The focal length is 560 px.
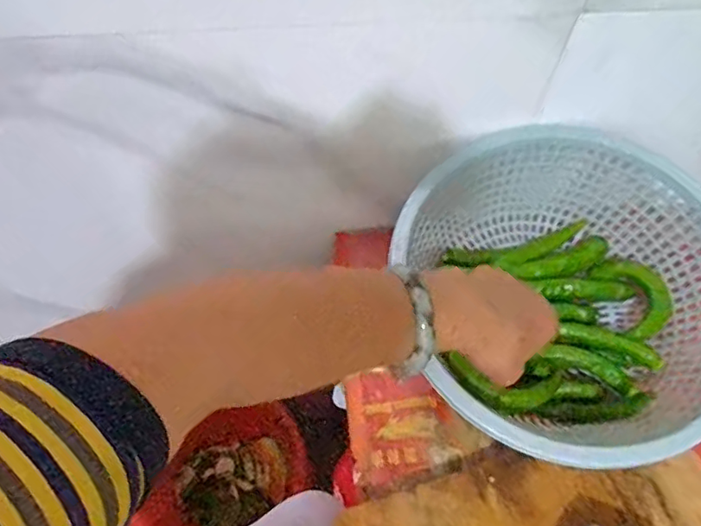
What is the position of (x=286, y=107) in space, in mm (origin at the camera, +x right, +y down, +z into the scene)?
(-54, -130, 464)

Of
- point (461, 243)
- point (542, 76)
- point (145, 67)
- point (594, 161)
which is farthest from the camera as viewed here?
point (461, 243)

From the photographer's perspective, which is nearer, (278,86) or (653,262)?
(278,86)

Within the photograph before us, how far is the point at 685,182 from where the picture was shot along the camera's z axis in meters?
0.490

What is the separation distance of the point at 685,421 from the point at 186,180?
0.442 meters

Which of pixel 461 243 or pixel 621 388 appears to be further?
pixel 461 243

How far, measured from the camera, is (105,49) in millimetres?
387

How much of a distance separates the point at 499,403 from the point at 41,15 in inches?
17.26

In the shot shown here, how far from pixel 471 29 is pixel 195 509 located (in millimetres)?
905

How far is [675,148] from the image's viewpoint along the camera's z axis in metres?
0.553

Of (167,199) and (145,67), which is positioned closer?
(145,67)

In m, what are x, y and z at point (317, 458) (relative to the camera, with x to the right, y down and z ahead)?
(-0.060, 0.351, 1.018)

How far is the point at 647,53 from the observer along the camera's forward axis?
18.10 inches

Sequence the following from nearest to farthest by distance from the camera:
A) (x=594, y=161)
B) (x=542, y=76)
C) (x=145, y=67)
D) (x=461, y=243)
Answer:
(x=145, y=67) → (x=542, y=76) → (x=594, y=161) → (x=461, y=243)

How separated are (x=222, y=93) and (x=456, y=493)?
37.2 cm

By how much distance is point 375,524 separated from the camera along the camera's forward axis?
0.440m

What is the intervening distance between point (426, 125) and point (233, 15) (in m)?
0.200

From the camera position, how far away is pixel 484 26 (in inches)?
16.85

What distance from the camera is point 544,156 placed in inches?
20.60

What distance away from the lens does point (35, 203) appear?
20.74 inches

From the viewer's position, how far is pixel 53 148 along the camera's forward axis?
0.470 metres

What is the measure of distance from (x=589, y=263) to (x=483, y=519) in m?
0.261

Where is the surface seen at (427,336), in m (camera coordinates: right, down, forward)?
(0.046, 0.045, 0.346)
